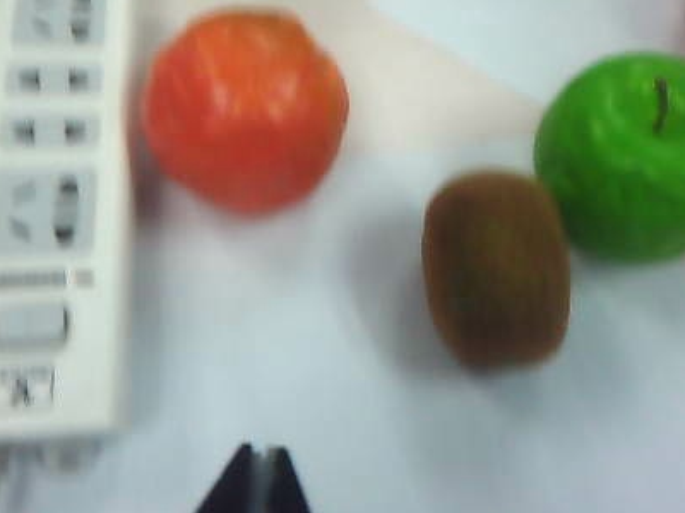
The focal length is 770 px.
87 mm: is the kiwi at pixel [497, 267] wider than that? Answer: no
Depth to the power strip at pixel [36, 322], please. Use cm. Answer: It's 24.5 cm away.
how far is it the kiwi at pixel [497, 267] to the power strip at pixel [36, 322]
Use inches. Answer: They're about 5.9 in apart.
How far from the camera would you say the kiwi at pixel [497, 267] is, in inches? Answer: The camera is 10.2 in from the kiwi at pixel [497, 267].
